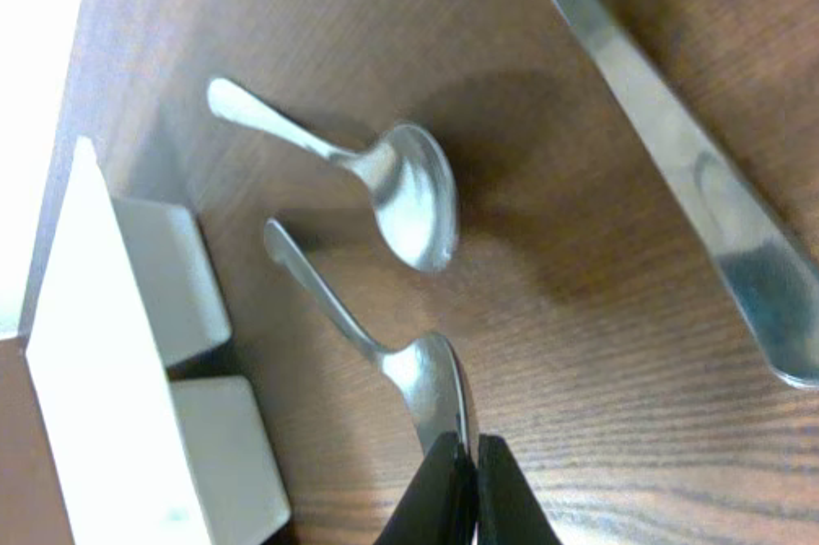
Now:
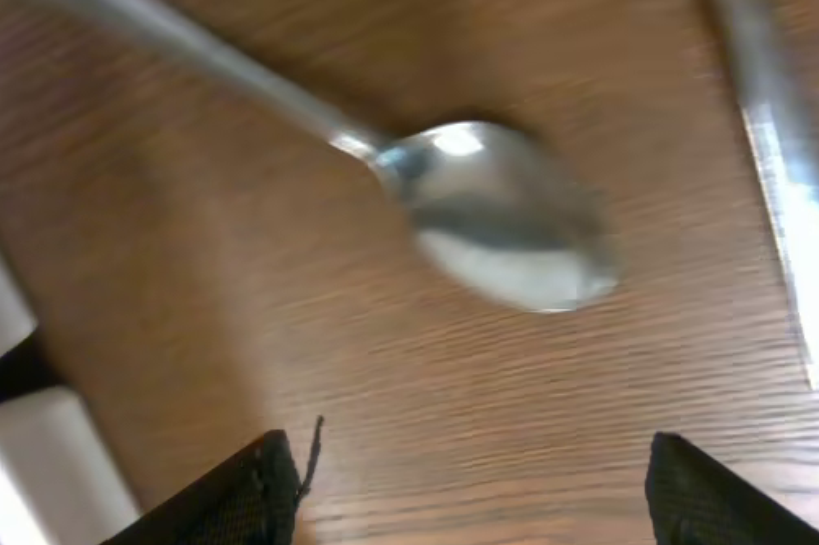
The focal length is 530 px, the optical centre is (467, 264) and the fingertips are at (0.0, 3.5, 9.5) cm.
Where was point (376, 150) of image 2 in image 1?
[355, 163]
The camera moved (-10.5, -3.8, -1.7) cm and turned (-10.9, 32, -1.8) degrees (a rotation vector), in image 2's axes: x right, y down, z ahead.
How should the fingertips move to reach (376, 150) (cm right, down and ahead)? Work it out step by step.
Same point in image 1: (355, 163)
Lens distortion: small
Without the rotation = (355, 163) rotated by (10.9, -32, 1.8) degrees = (-64, -22)
Disparity in x = -64 − 376 = -440 px
Pixels from centre = -64 − 467 = -531 px
Depth = (focal length × move right − pixels from centre × move ahead) ÷ disparity = (530 × (-10.5) − (-531) × (-1.7)) ÷ (-440) = (-5565 − 902.7) ÷ (-440) = -6467.7 ÷ (-440) = 14.7 cm
Right of the camera = (x − centre x) × depth ÷ focal length = (376 − 467) × 14.7 ÷ 530 = -2.5 cm
Down from the camera = (y − centre y) × depth ÷ focal length = (150 − 264) × 14.7 ÷ 530 = -3.2 cm
Offset = (right, down, depth) − fingertips = (-2.5, -3.2, 14.7) − (0.0, 3.5, 9.5) = (-2.5, -6.7, 5.2) cm
Would closing now pinch that exact spot? no
